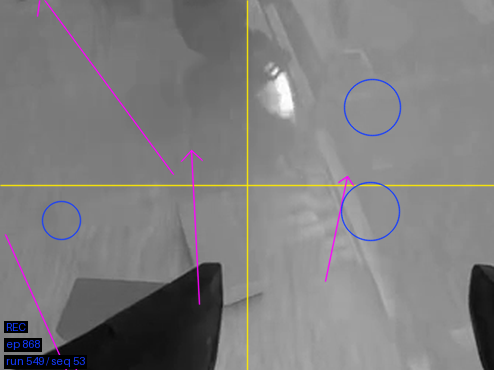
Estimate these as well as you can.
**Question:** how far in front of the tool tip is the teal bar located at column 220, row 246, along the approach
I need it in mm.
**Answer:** 132 millimeters.

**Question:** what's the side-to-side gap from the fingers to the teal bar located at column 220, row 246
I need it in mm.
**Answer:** Left: 52 millimeters.

